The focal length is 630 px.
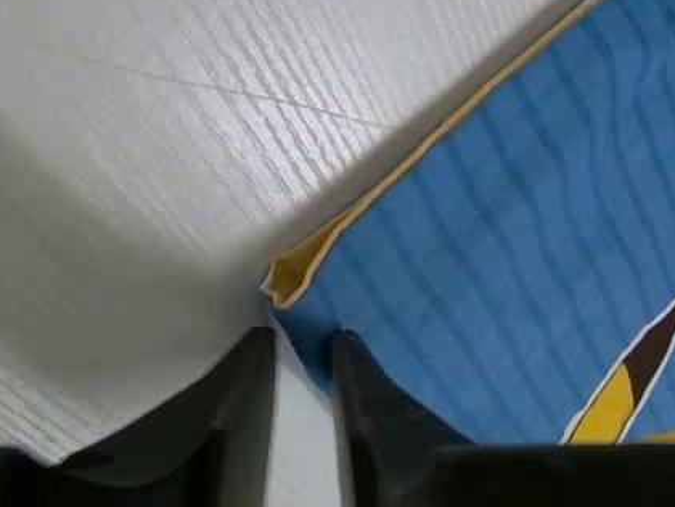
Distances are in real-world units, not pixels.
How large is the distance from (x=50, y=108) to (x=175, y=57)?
0.081 ft

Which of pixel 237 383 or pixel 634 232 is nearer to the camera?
pixel 237 383

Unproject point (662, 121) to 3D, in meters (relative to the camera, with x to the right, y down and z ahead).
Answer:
(0.093, -0.038, 0.182)

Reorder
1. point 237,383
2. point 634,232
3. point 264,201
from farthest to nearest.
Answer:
1. point 634,232
2. point 264,201
3. point 237,383

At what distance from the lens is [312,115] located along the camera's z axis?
135 mm

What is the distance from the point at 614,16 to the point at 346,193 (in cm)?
8.3

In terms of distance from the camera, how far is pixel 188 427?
85 millimetres

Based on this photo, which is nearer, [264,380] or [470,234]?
[264,380]

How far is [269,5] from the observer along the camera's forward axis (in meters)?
0.12

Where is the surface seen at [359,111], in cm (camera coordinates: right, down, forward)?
(0.5, -3.1, 14.0)

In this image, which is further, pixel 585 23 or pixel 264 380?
pixel 585 23

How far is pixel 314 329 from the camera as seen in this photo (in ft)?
0.49

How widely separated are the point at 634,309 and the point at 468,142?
9.6 cm

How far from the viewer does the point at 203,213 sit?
13.1 cm

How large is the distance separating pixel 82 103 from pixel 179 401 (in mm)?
57

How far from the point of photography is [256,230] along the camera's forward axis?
5.42 inches

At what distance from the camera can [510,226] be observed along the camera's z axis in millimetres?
167

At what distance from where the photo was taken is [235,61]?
124 mm

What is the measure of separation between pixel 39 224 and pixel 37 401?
0.124 ft

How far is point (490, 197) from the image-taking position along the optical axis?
0.530 feet

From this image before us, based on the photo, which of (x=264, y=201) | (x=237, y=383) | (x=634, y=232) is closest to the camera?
(x=237, y=383)

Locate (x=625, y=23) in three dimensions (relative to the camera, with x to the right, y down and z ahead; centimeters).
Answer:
(7.3, -5.8, 16.1)

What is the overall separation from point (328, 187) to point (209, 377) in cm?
5.4
